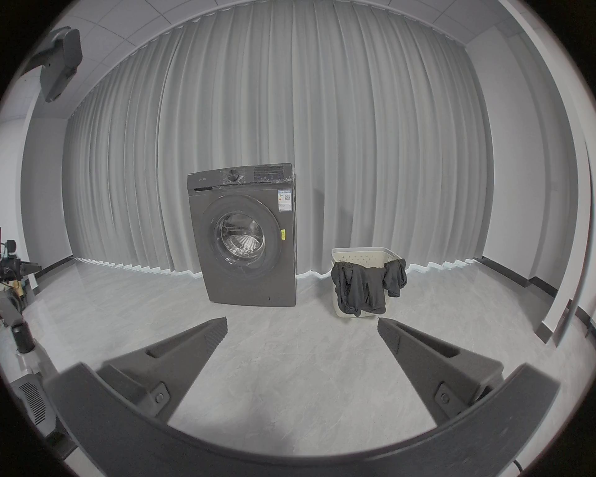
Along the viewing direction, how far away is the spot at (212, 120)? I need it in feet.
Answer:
3.6 ft
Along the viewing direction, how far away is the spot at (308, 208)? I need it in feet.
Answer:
4.2 ft
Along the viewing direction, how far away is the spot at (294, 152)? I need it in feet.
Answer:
3.6 ft
